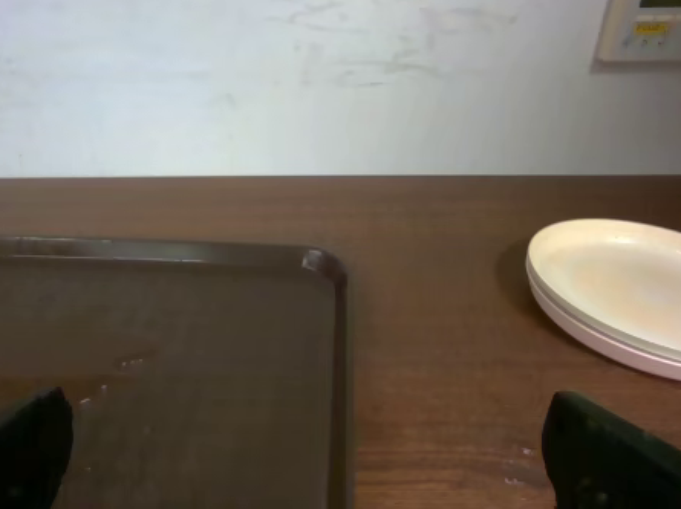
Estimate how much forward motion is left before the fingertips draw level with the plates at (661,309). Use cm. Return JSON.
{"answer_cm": 26}

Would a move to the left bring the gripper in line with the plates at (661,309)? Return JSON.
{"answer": false}

